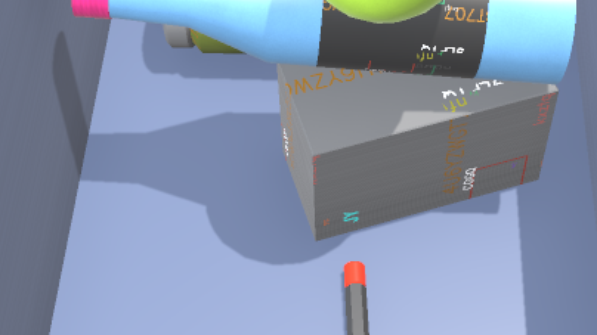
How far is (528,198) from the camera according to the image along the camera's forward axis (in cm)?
64.8

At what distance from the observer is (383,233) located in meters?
0.638

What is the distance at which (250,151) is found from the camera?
2.201ft

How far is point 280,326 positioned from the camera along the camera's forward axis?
610 mm

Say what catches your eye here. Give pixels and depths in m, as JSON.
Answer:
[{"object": "bottle", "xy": [297, 25], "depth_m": 0.546}, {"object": "box", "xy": [405, 140], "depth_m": 0.584}]

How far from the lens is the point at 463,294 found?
617 millimetres

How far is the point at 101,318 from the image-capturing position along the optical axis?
2.019 ft

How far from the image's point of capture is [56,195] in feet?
2.019

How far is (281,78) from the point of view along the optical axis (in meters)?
0.604
